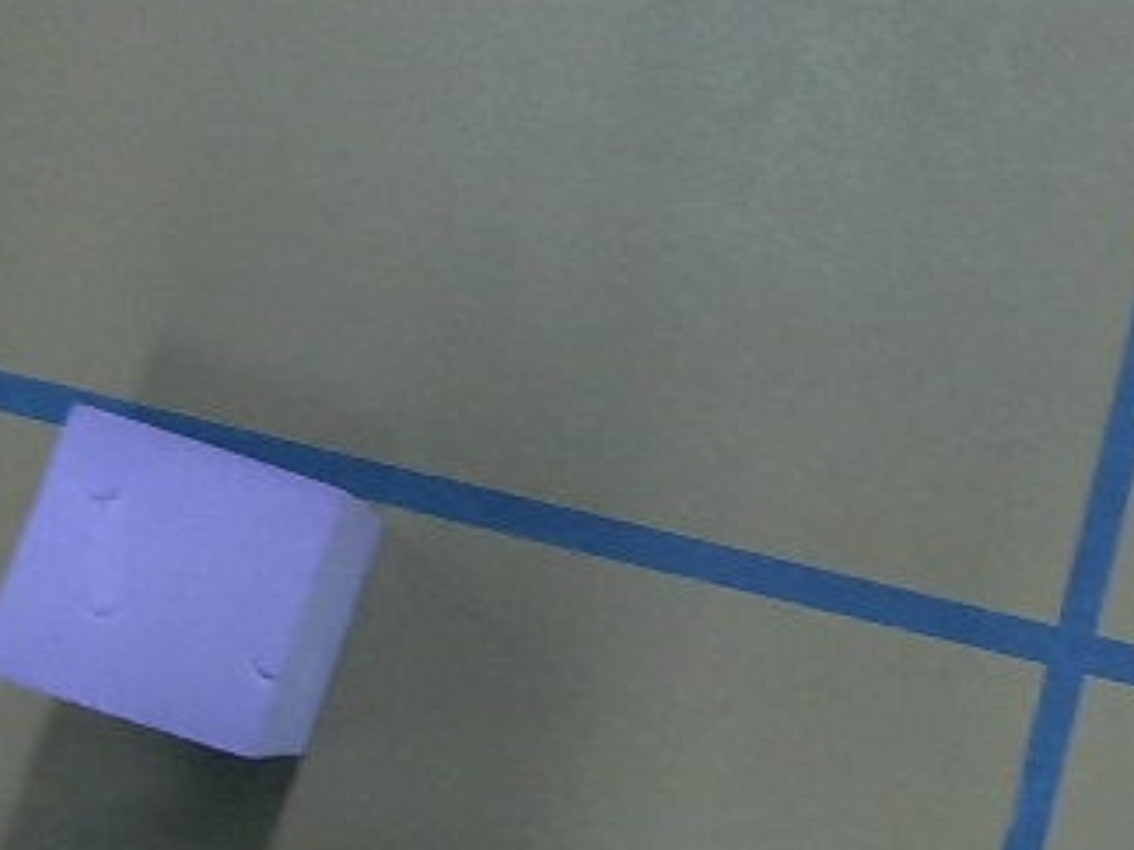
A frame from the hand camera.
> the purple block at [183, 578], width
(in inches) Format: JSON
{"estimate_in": 2.8}
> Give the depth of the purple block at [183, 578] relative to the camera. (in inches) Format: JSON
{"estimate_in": 13.5}
